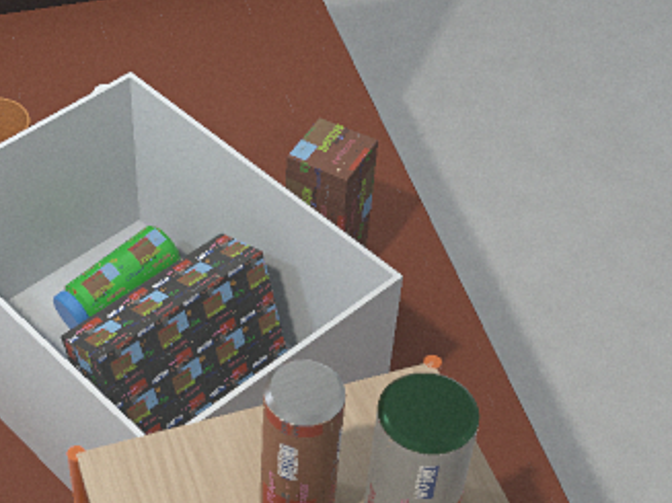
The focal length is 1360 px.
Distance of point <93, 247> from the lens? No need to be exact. approximately 1.6 m
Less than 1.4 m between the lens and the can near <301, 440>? yes
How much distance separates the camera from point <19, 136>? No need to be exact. approximately 1.4 m
